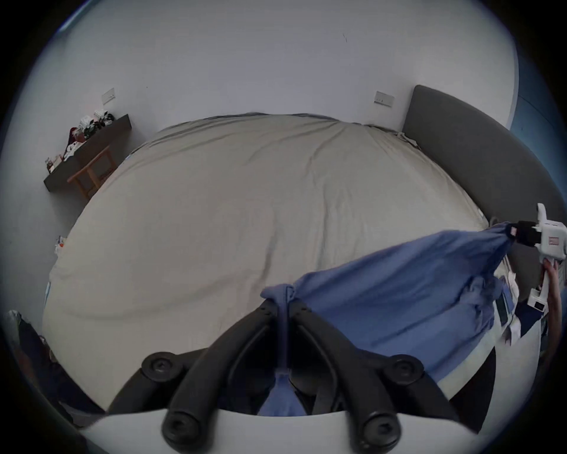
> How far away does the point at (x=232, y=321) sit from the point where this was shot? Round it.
~23 centimetres
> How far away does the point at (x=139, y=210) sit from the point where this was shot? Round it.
~37 centimetres
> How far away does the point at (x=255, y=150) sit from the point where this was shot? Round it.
~58 centimetres
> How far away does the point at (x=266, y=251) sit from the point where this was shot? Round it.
~31 centimetres
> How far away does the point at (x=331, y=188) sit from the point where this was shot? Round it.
~45 centimetres
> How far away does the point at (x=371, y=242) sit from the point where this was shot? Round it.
~34 centimetres
